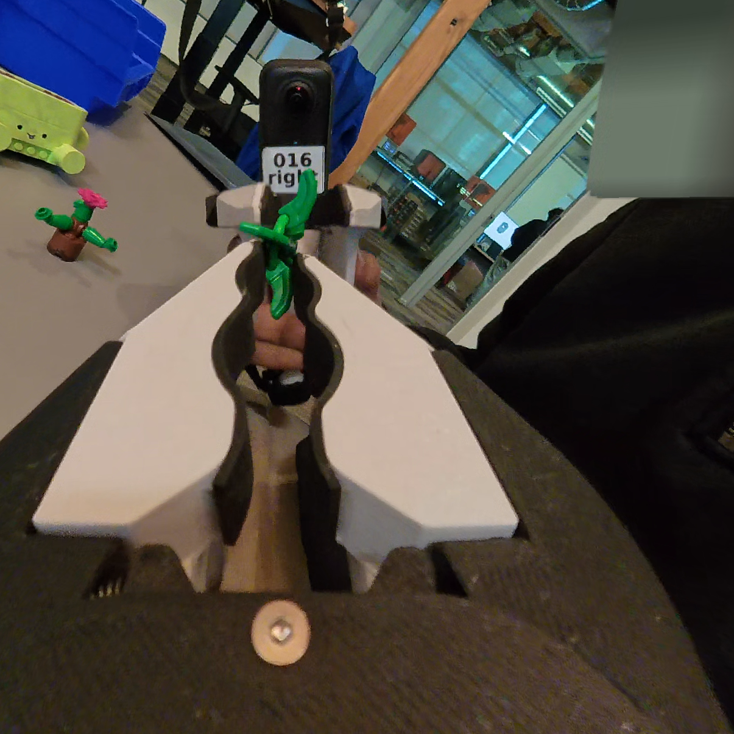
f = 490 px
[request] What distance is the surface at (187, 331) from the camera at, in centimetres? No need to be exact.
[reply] 9 cm
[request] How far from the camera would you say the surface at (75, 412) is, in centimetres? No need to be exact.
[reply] 8 cm
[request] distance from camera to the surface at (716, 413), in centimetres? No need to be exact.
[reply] 22 cm
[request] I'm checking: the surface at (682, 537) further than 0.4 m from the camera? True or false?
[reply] false
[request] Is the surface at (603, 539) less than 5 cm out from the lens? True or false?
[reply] false
